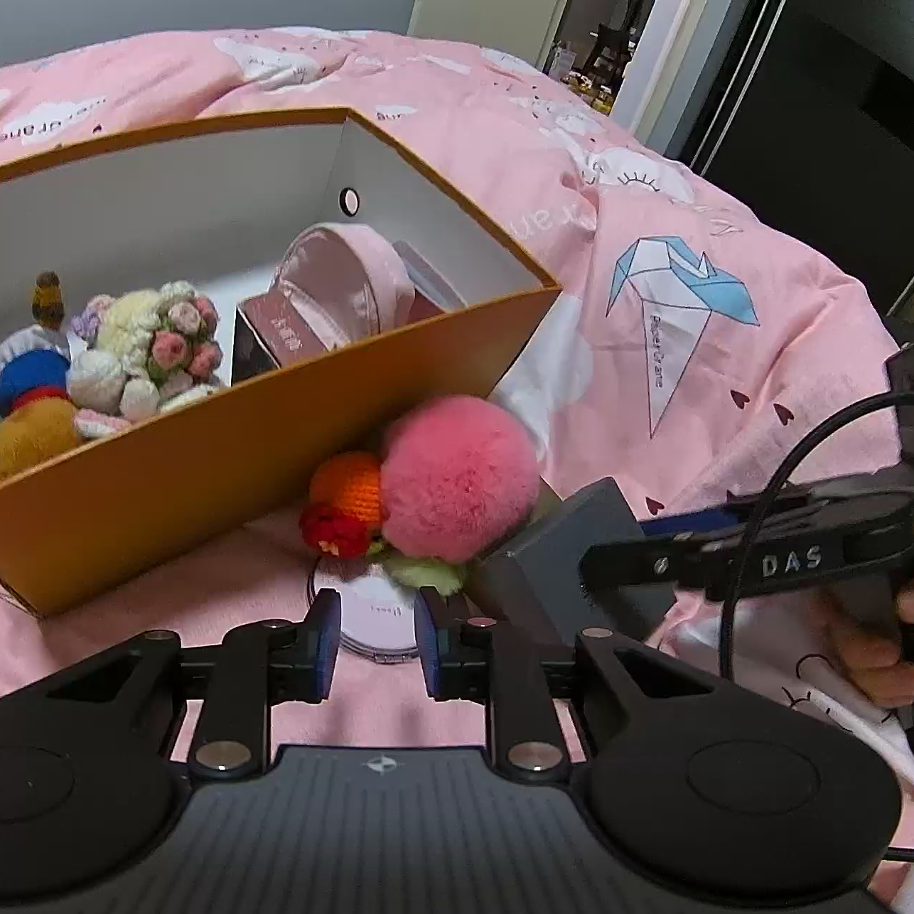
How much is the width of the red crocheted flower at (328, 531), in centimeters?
2.1 centimeters
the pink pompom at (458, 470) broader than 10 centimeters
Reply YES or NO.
NO
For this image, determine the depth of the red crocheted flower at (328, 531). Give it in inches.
9.5 inches
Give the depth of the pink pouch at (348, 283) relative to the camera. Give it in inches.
9.1 inches
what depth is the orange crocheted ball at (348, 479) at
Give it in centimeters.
24.8 centimeters
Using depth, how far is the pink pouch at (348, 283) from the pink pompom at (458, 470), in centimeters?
9.8 centimeters
